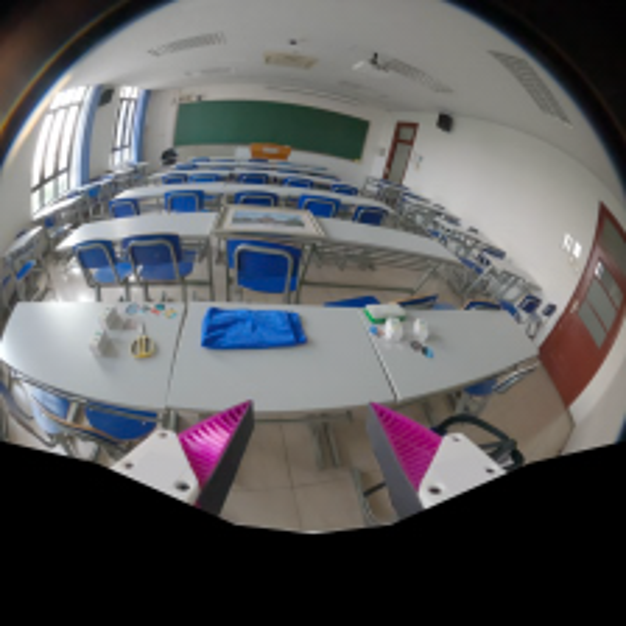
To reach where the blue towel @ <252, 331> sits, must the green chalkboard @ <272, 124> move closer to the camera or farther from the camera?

Closer.

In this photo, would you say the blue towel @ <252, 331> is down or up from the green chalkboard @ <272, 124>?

Down.

